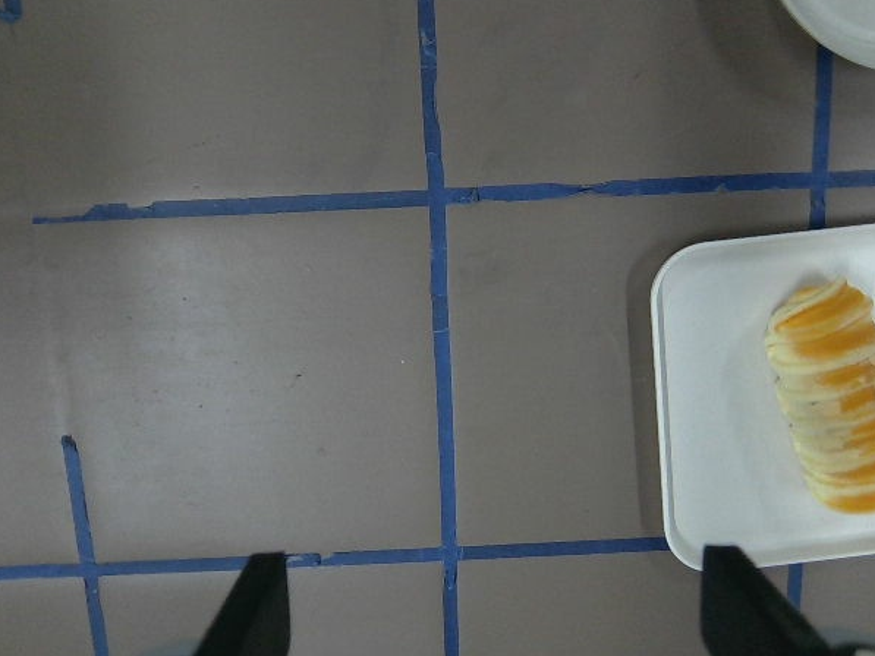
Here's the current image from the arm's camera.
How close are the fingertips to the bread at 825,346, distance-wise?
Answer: 321 mm
